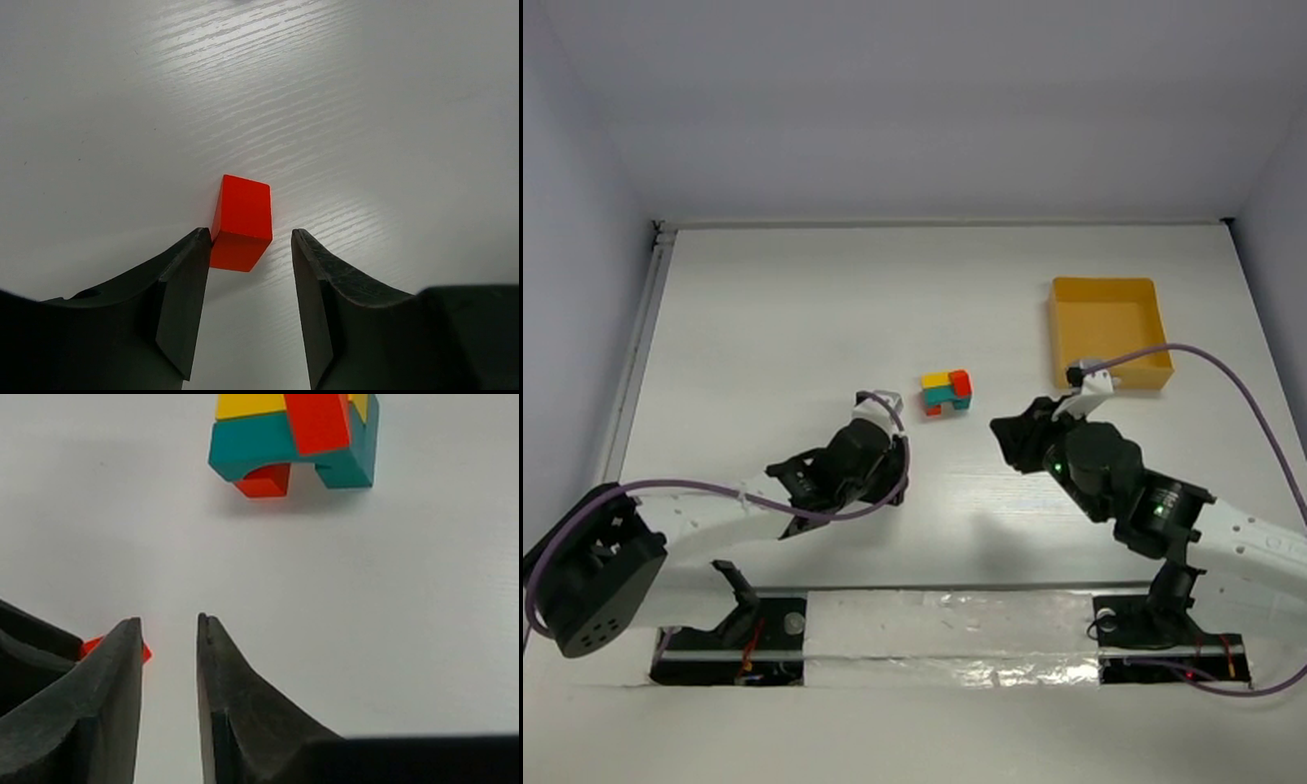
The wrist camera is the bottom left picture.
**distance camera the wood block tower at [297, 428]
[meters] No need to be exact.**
It's about 0.29 m away.

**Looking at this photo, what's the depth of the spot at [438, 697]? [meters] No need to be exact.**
0.29 m or so.

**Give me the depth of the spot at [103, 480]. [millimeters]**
The camera is 410 mm from the spot at [103, 480].

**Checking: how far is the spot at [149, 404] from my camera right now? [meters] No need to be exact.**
0.41 m from the camera.

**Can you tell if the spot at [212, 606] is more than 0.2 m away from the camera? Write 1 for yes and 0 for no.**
1

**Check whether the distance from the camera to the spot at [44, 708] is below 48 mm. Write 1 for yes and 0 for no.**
0

